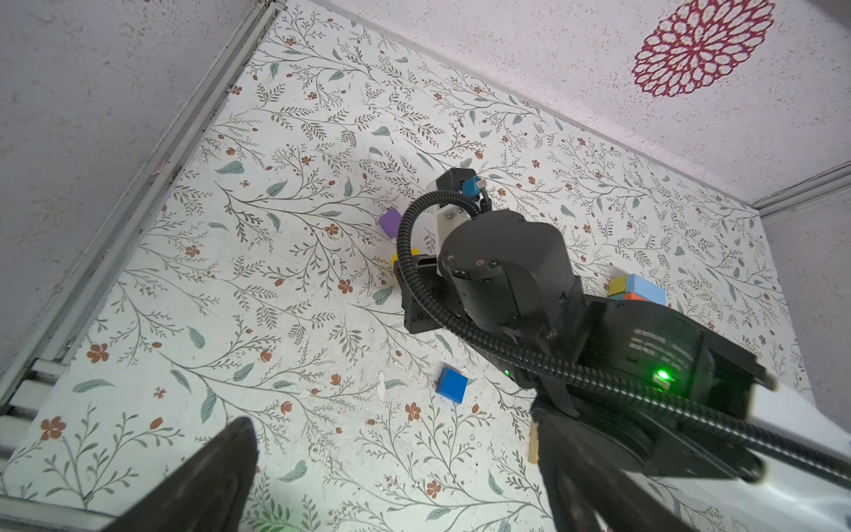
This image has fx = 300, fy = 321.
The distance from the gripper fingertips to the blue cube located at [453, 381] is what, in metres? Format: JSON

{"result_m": 0.289}

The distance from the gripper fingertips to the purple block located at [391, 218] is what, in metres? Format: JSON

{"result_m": 0.339}

